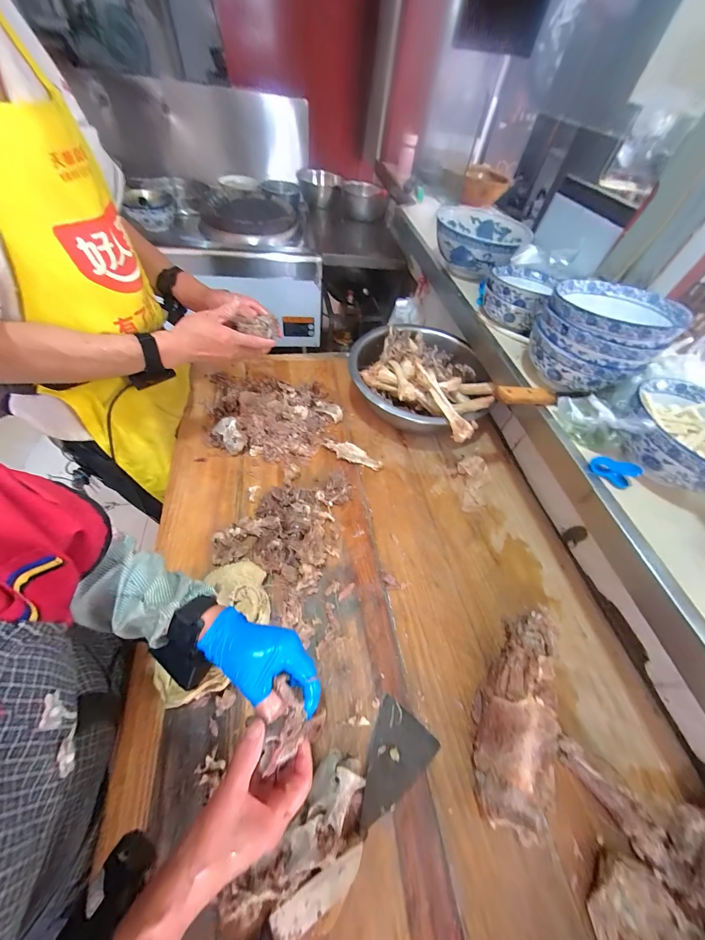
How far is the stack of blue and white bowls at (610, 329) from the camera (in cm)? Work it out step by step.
Opposite edges: (531, 329), (688, 329)
Physical size: about 27.8 cm
Size in the image = 688 - 531 = 157 px
Focal length: about 300 px
Distance from the camera = focal length * physical size / size in the image = 300 * 27.8 / 157 = 53.1 cm
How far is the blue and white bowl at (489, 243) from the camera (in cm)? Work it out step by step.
Opposite edges: (436, 234), (531, 234)
Physical size: about 25.6 cm
Size in the image = 531 - 436 = 95 px
Distance from the camera = focal length * physical size / size in the image = 300 * 25.6 / 95 = 80.8 cm
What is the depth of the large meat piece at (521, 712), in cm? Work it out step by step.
Opposite edges: (535, 609), (526, 845)
Physical size: about 32.2 cm
Size in the image = sqrt((535 - 526)^2 + (845 - 609)^2) = 236 px
Distance from the camera = focal length * physical size / size in the image = 300 * 32.2 / 236 = 40.9 cm
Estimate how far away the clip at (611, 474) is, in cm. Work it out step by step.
Opposite edges: (588, 463), (641, 476)
Physical size: about 8.3 cm
Size in the image = sqrt((641 - 588)^2 + (476 - 463)^2) = 55 px
Distance from the camera = focal length * physical size / size in the image = 300 * 8.3 / 55 = 45.3 cm
